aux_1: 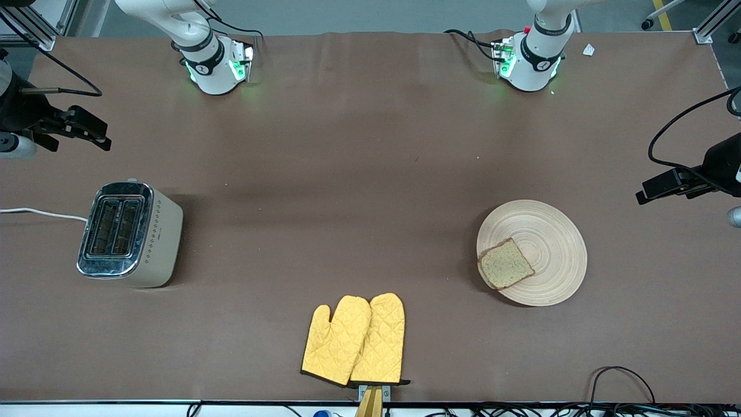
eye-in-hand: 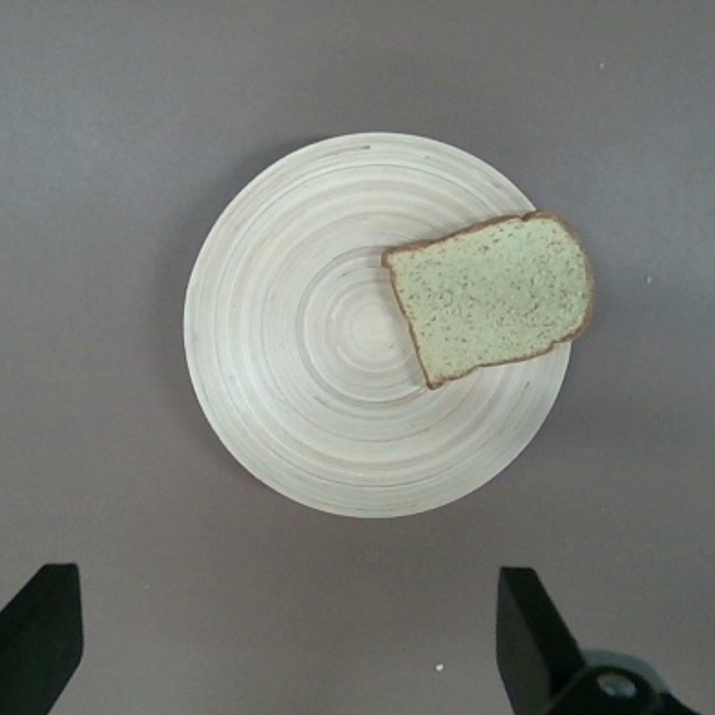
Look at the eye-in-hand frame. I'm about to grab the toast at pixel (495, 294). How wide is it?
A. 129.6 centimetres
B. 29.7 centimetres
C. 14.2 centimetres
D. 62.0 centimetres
C

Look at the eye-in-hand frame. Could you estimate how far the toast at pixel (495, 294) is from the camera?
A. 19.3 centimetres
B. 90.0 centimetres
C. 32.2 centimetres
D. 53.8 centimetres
D

